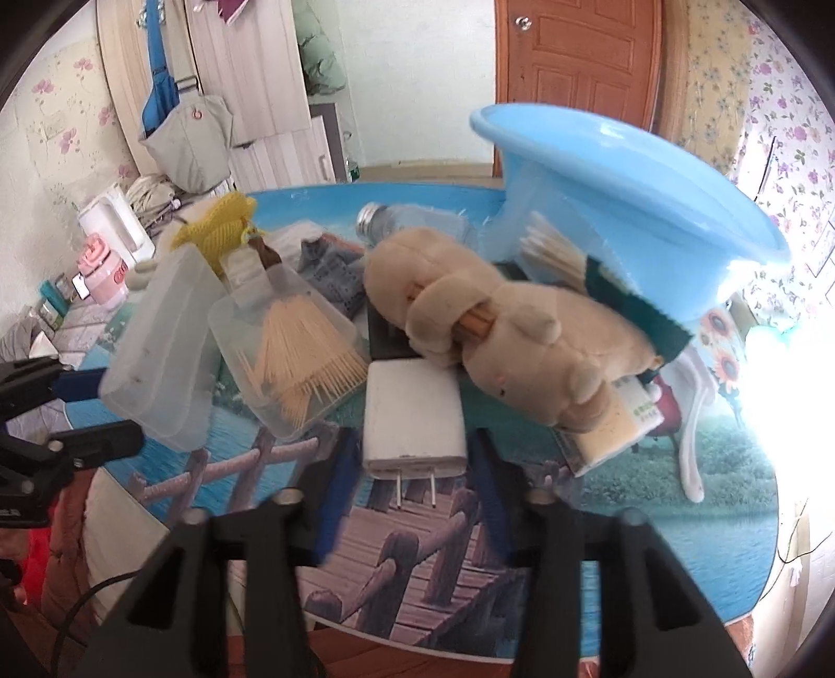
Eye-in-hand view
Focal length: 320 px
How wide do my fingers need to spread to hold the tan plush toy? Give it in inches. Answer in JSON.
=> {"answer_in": 1.5}
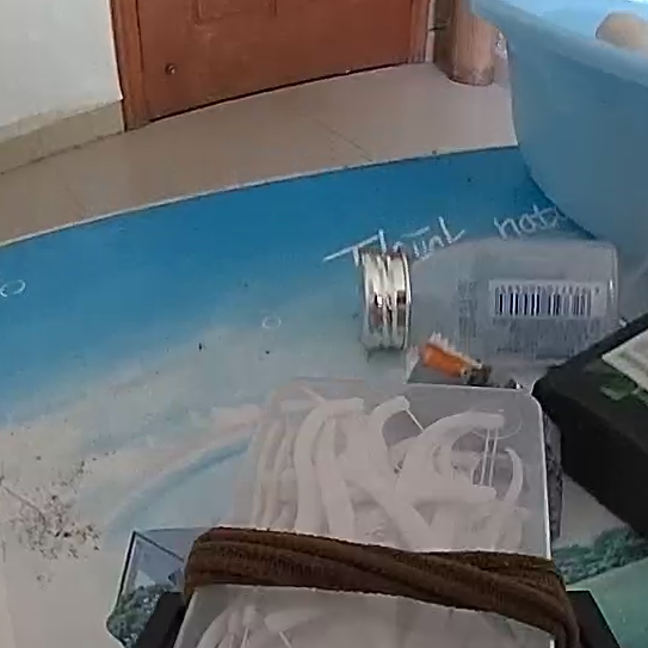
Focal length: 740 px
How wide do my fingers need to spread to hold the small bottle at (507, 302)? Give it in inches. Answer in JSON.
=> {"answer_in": 1.5}
